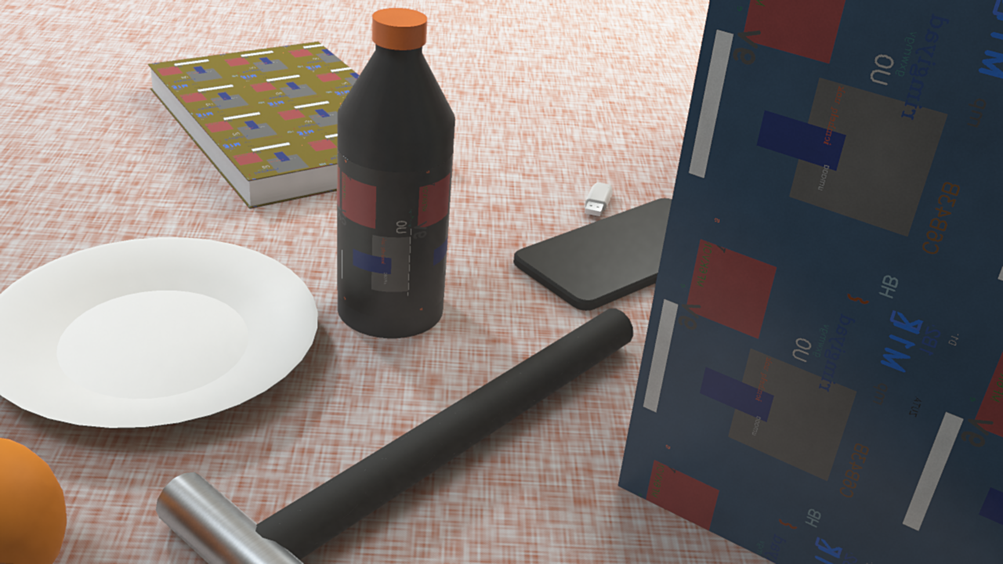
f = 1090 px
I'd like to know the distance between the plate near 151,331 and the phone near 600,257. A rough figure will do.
Around 299 mm.
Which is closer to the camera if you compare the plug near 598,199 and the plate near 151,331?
The plate.
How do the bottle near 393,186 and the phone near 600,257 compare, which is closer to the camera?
The bottle.
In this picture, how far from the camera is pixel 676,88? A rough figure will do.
Around 1045 mm.
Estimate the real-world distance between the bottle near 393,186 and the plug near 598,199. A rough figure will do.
Around 250 mm.
